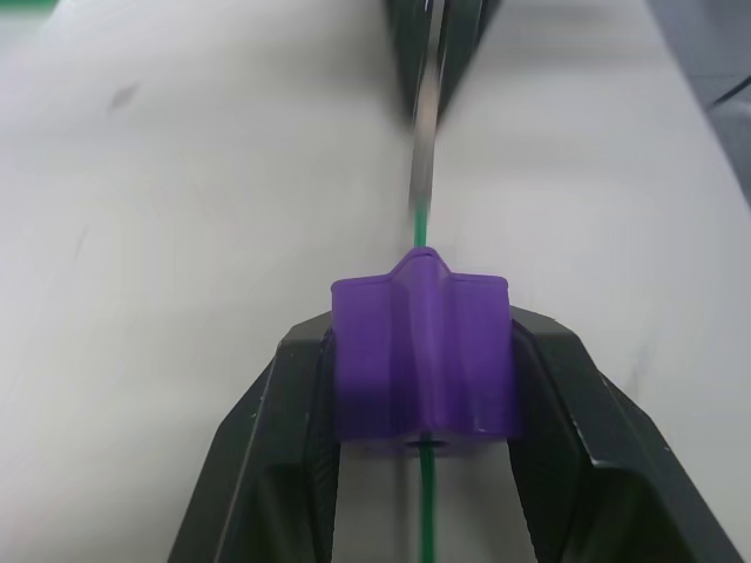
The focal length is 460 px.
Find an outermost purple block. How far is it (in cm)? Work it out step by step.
Pixel: (420, 329)
Opposite edges: (420, 248), (427, 430)
Size in pixels = sqrt((427 - 420)^2 + (430 - 248)^2) = 182 px
True size ≈ 3.0 cm
Depth = focal length * true size / size in pixels = 460 * 3.0 / 182 = 7.6 cm
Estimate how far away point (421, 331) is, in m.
0.073
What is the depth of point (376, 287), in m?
0.083
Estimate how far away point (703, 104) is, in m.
0.131
